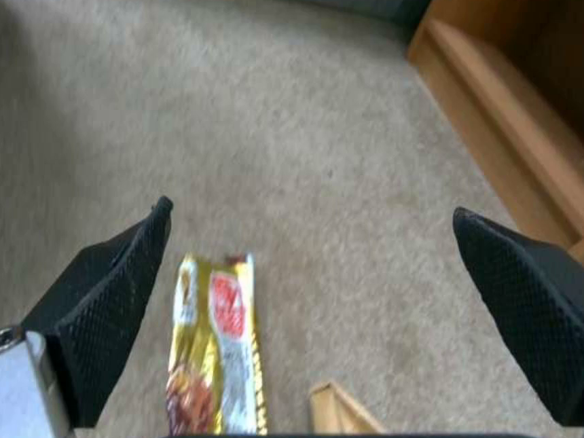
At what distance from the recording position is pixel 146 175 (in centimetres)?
30.0

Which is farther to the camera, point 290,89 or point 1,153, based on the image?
point 290,89

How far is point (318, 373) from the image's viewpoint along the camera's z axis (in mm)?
266

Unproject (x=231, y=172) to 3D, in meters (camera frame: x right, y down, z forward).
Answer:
(-0.063, -0.035, 0.338)

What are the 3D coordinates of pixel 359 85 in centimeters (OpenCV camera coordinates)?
(10.6, -15.7, 52.0)

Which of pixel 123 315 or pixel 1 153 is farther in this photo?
pixel 1 153

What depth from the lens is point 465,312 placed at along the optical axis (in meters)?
0.361

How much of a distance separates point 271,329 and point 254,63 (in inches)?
11.38

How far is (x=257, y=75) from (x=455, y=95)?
0.349 metres

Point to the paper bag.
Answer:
(339,410)

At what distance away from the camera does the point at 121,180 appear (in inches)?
11.34

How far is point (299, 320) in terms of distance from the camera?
282mm

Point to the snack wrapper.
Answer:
[217, 347]

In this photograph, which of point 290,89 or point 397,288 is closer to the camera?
point 397,288

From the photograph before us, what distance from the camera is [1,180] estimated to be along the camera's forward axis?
9.88 inches

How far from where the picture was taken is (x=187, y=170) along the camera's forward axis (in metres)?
0.320

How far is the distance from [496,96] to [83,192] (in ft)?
1.864

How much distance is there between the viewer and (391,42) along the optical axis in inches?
25.82

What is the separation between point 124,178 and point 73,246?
0.063 m
